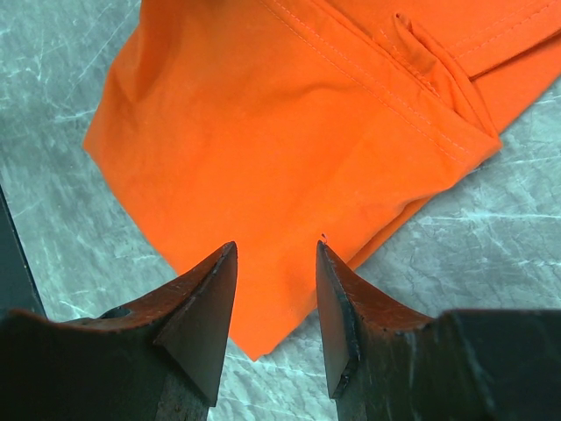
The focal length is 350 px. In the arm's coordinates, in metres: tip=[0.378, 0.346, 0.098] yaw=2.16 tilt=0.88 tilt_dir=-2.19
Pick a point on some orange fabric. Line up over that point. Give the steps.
Orange fabric: at (267, 124)
Spot straight below the gripper: (317, 234)
Gap right in the image ≈ -0.032 m
Gap up in the image ≈ 0.064 m
Image right, in the arm's axes = (cos(yaw), sin(yaw)) = (cos(2.16), sin(2.16)) = (-0.556, 0.831)
Image up, in the arm's axes = (-sin(yaw), cos(yaw)) = (-0.831, -0.556)
Move = gap right × image right + gap up × image up = -0.032 × (-0.556, 0.831) + 0.064 × (-0.831, -0.556) = (-0.035, -0.062) m
Goal = tip + move = (0.378, 0.346) + (-0.035, -0.062) = (0.343, 0.284) m
Length of the move = √((-0.035)² + (-0.062)²) = 0.071 m
Lined up to begin with (within 0.02 m)? 0.071 ≥ 0.02, so no
